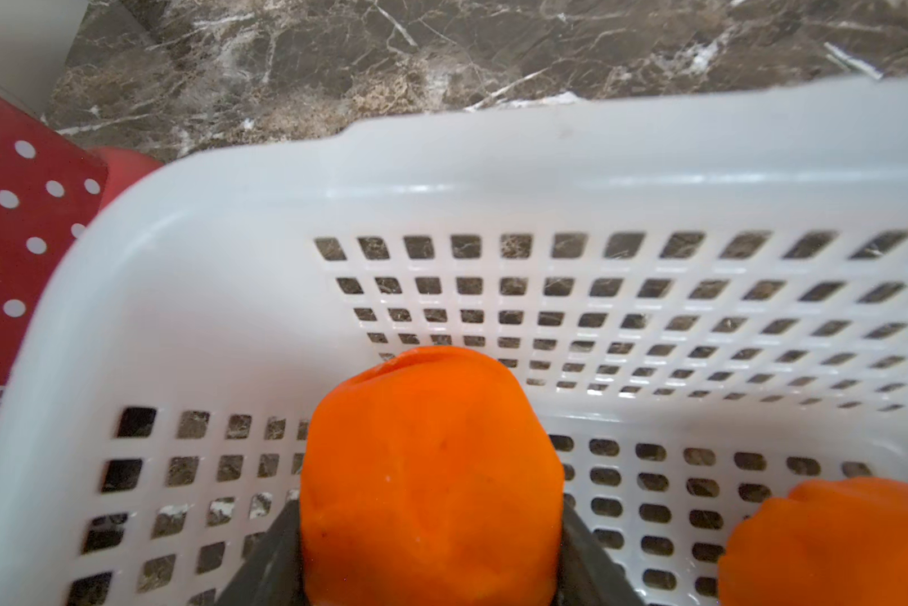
(1) to reach the white perforated basket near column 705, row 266 do the jaws go right? (yes/no)
Solution: yes
(2) Move the end effector until it points at the bright orange near column 435, row 472 — how far in each direction, sideways and vertical? Roughly is fine.
Solution: right 0 cm, then up 3 cm
(3) Looking at the wrist feed, should the fingers be moved up or down to point at the white perforated basket?
Solution: up
(4) What distance is the white perforated basket from the camera at? Roughly is fine.
Solution: about 7 cm
